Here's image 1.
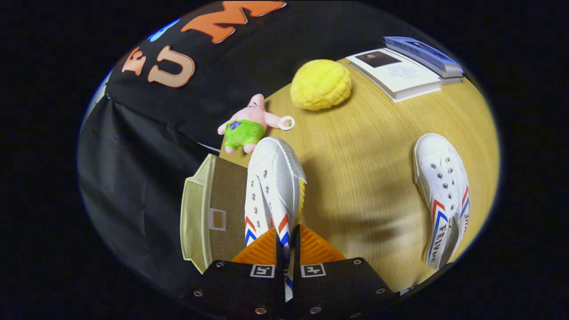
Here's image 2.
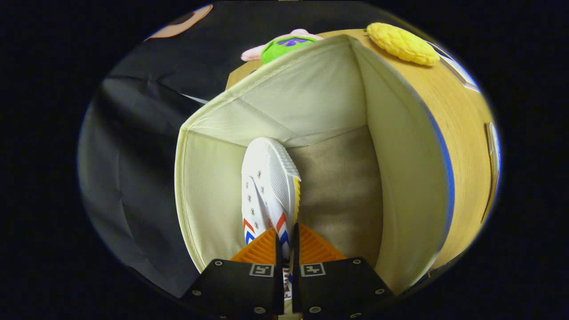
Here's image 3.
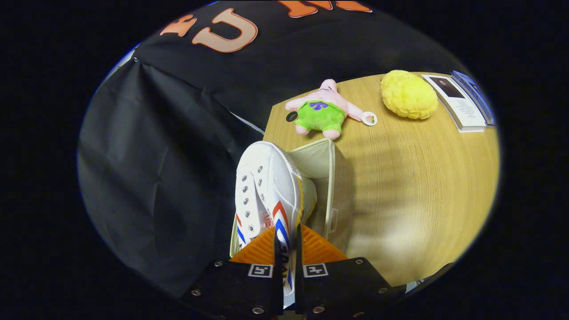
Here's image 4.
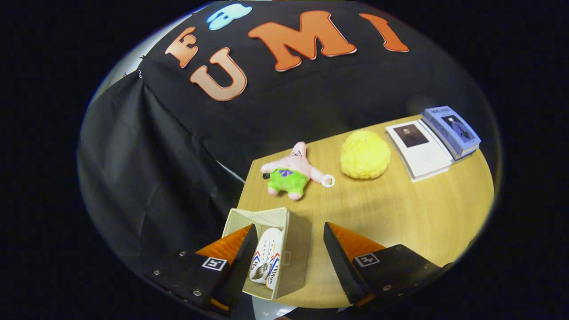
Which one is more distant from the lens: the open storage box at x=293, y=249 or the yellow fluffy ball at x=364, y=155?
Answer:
the yellow fluffy ball
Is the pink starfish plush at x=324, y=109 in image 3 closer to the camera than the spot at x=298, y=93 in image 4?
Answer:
yes
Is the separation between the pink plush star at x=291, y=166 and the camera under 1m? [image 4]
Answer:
yes
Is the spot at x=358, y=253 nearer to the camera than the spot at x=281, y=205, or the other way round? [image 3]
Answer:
the spot at x=281, y=205
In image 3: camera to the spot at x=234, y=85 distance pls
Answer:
0.755m
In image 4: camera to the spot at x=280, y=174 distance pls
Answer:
0.552m
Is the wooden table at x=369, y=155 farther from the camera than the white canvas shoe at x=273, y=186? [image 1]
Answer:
yes
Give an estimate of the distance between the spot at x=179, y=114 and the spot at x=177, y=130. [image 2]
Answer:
0.103m
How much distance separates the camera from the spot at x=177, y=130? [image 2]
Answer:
0.621m
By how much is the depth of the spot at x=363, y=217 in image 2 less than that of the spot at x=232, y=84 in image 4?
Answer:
0.434m
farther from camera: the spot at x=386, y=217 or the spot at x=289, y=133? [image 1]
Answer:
the spot at x=289, y=133
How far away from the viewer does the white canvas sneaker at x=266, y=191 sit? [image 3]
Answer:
0.137m
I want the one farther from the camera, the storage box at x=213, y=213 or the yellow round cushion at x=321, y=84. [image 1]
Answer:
the yellow round cushion
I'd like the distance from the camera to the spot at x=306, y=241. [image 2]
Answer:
0.102m
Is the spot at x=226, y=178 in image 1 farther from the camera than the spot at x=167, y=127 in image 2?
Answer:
no
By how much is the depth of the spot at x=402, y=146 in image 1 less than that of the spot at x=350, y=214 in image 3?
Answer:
0.102m
